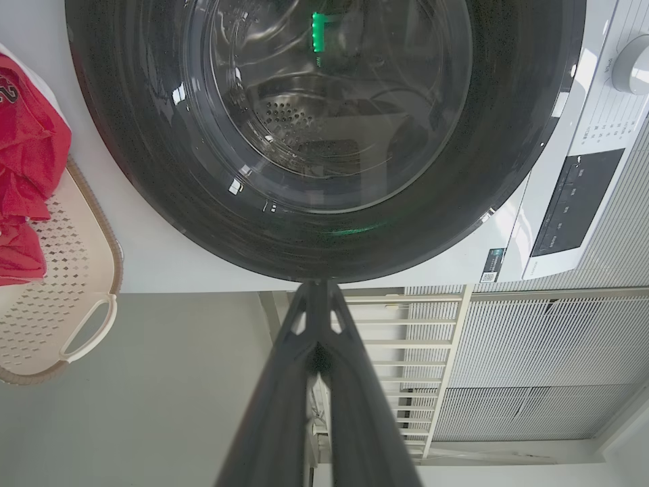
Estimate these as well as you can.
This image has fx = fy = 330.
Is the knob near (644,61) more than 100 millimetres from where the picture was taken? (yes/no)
Yes.
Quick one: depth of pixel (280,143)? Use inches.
Close to 16.3 inches.
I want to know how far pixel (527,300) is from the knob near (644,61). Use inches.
It's about 66.0 inches.
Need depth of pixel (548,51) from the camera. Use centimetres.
Somewhere near 28.7 centimetres.
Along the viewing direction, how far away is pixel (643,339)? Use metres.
1.867 metres from the camera.
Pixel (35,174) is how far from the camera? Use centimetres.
It's roughly 35.7 centimetres from the lens.
